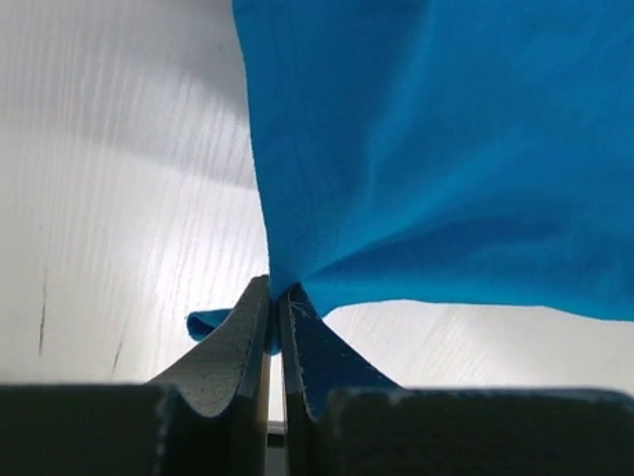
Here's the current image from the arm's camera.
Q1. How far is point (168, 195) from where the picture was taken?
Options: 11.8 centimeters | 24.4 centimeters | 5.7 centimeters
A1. 24.4 centimeters

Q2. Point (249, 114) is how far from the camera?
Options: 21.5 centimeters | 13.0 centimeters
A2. 21.5 centimeters

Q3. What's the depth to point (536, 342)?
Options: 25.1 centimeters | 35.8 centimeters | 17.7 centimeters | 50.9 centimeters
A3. 35.8 centimeters

